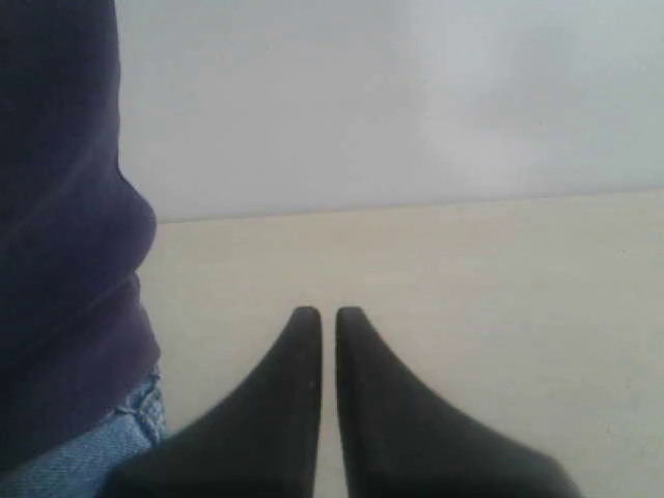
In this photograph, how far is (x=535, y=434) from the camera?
35.2 cm

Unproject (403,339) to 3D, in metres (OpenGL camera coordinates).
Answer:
(0.064, -0.101, -0.453)

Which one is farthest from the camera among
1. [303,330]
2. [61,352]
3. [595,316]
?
[595,316]

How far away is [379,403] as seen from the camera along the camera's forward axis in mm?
74

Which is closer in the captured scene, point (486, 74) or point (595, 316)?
point (595, 316)

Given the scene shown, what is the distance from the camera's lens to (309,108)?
0.592m

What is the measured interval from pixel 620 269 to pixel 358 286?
0.265m

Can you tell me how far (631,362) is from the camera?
0.403 metres

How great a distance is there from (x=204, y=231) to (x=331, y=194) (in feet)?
0.570

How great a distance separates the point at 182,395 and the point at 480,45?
1.558ft

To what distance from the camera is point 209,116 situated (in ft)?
1.954

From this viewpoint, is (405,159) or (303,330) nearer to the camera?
(303,330)

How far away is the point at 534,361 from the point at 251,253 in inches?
13.06

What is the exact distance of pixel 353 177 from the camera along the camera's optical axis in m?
0.643

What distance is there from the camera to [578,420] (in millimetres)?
358

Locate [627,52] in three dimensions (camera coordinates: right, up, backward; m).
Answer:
(0.338, 0.198, -0.588)

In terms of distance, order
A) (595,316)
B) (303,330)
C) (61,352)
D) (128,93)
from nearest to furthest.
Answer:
(303,330) → (61,352) → (595,316) → (128,93)

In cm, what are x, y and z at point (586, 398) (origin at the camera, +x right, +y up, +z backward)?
(18.6, -12.6, -37.5)

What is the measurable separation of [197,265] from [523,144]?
0.424 m

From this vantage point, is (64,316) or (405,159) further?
(405,159)

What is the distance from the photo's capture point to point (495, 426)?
1.183 ft

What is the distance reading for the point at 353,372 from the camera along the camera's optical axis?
3.34 inches

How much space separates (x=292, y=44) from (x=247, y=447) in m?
0.543
